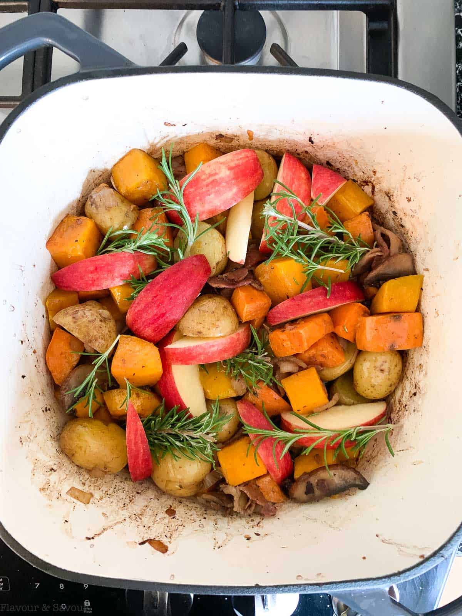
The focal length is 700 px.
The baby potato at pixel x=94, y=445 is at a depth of 16.8 inches.
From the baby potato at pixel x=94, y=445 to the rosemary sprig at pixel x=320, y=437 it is 5.5 inches.
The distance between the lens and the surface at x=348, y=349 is 17.9 inches.
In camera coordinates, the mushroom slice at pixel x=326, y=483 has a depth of 16.9 inches.
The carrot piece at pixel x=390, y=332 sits 17.1 inches from the camera.
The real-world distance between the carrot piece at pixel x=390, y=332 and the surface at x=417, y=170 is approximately 4.1 inches.
